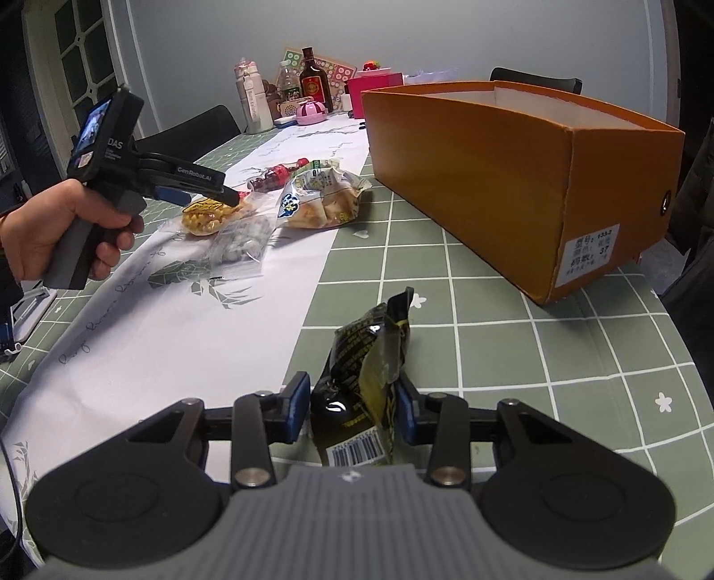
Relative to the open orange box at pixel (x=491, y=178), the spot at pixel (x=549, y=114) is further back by 0.12 metres.
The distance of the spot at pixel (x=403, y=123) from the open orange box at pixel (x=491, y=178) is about 0.13 metres.
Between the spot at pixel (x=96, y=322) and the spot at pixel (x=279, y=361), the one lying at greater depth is the spot at pixel (x=96, y=322).
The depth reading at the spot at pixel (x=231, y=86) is 1.02 metres.
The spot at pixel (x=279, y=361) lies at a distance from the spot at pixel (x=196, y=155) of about 0.93 metres.
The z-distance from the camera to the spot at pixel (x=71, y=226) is 0.21 metres.
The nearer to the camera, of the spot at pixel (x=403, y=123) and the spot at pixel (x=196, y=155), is the spot at pixel (x=403, y=123).
